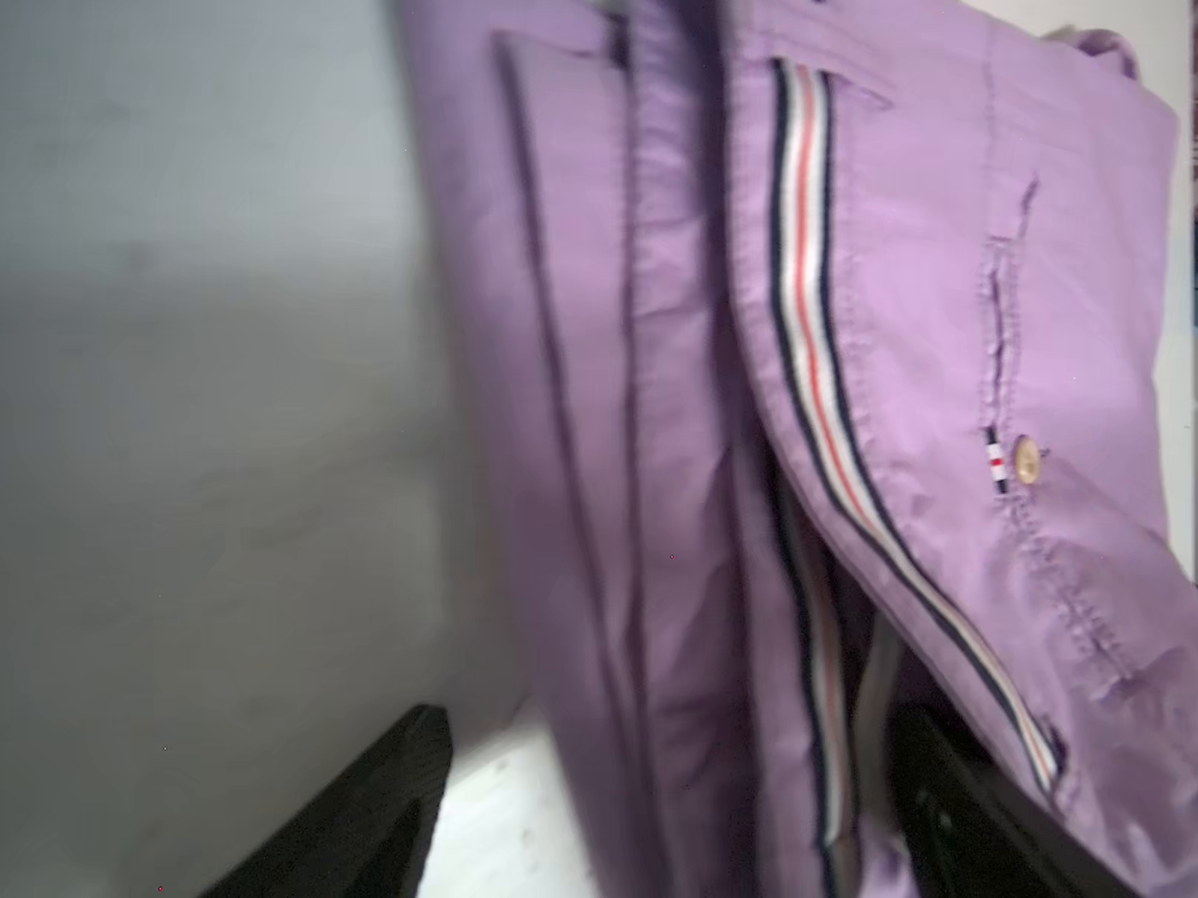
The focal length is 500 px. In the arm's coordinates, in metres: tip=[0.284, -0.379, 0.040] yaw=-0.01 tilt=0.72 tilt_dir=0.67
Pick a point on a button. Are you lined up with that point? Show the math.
Button: at (1027, 453)
Going straight down, the gripper lands at: (652, 705)
Offset right in the picture ≈ 0.112 m
Offset up in the picture ≈ 0.045 m
Picture right, in the arm's axes = (cos(yaw), sin(yaw)) = (cos(-0.01), sin(-0.01)) = (1.000, -0.010)
Picture up, in the arm's axes = (-sin(yaw), cos(yaw)) = (0.010, 1.000)
Move = offset right · picture right + offset up · picture up = 0.112 · (1.000, -0.010) + 0.045 · (0.010, 1.000) = (0.112, 0.044) m
New position = tip + move = (0.284, -0.379) + (0.112, 0.044) = (0.396, -0.335) m
Distance to move = √(0.112² + 0.044²) = 0.120 m
Lined up (within 0.02 m)? 0.120 ≥ 0.02, so no
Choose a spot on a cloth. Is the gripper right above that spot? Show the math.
Cloth: at (797, 229)
Going straight down, the gripper lands at: (652, 705)
Offset right in the picture ≈ 0.021 m
Offset up in the picture ≈ 0.088 m
Picture right, in the arm's axes = (cos(yaw), sin(yaw)) = (cos(-0.01), sin(-0.01)) = (1.000, -0.010)
Picture up, in the arm's axes = (-sin(yaw), cos(yaw)) = (0.010, 1.000)
Move = offset right · picture right + offset up · picture up = 0.021 · (1.000, -0.010) + 0.088 · (0.010, 1.000) = (0.022, 0.088) m
New position = tip + move = (0.284, -0.379) + (0.022, 0.088) = (0.306, -0.291) m
Distance to move = √(0.022² + 0.088²) = 0.091 m
Lined up (within 0.02 m)? 0.091 ≥ 0.02, so no
